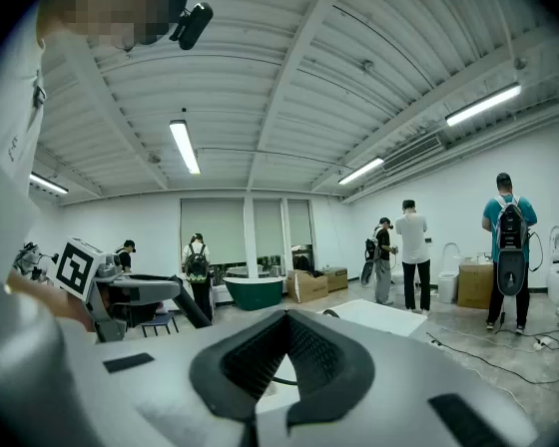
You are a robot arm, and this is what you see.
1. Where along the depth axis is pixel x=299, y=263, counting from the camera (centimeters)? Format: JSON
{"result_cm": 374}
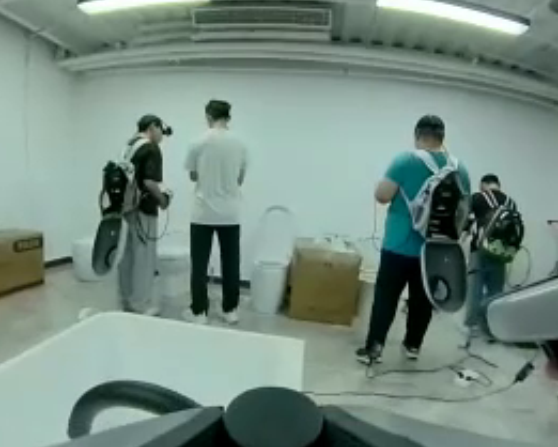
2. Where along the depth axis is pixel x=264, y=73, counting from the camera (centimeters)? Format: JSON
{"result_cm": 335}
